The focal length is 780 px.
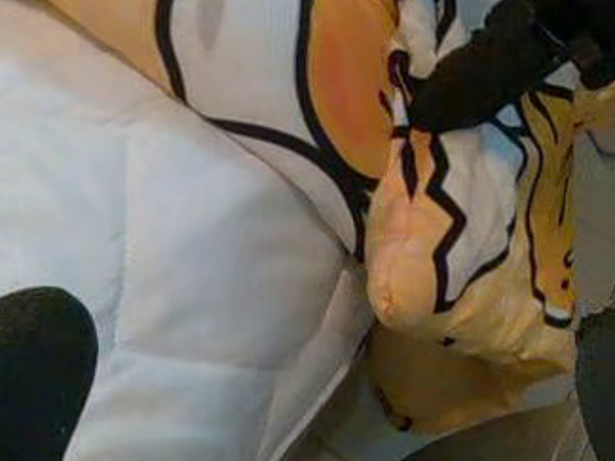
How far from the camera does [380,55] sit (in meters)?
0.323

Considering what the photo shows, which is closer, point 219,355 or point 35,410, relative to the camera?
point 35,410

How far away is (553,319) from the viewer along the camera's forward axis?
0.423 meters

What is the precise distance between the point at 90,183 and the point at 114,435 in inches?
3.48

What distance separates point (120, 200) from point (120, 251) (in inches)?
0.77

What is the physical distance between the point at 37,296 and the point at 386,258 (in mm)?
225

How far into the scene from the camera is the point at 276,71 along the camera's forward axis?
0.294 meters

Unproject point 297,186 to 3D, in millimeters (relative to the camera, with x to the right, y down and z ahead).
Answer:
(-5, -17, 314)

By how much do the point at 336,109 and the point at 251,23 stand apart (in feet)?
0.155

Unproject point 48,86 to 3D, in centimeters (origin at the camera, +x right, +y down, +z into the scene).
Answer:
(-9.5, -5.3, 28.2)

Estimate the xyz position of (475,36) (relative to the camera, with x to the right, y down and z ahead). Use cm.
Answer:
(6.3, -7.3, 30.1)

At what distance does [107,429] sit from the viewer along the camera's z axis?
0.249 meters

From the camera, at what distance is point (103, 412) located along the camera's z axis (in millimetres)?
250

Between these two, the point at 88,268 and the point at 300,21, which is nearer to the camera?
the point at 88,268

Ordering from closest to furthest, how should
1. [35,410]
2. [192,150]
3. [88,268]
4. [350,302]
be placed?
[35,410], [88,268], [192,150], [350,302]

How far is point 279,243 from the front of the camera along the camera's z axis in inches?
12.18

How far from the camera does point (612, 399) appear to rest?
3.67 inches

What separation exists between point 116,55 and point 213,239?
0.082 m

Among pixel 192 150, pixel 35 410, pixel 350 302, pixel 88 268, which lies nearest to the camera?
pixel 35 410

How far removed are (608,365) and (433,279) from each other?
0.209 m

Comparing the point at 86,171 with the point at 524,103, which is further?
the point at 524,103

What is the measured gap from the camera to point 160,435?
0.262 m

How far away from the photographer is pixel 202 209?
289 millimetres
